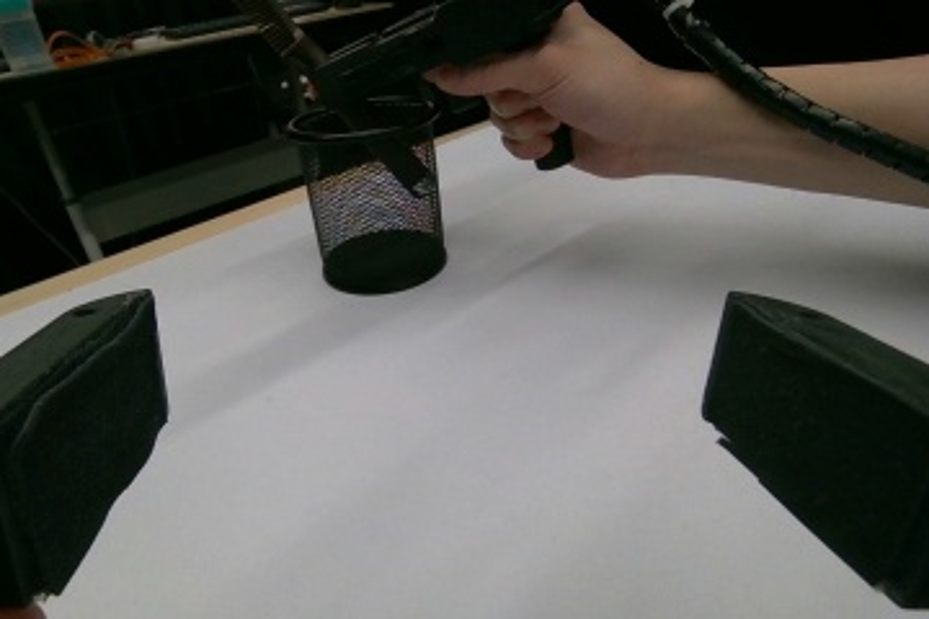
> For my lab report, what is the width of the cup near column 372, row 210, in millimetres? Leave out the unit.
75
